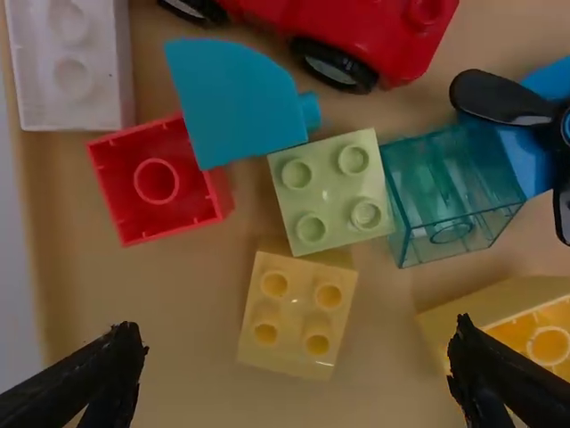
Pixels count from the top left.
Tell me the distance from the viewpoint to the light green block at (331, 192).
0.102 metres.
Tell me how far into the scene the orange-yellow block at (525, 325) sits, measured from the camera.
0.105 metres.
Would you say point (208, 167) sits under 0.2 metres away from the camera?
Yes.
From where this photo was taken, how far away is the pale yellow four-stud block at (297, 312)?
0.110 metres.
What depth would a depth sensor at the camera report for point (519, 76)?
0.111 metres.
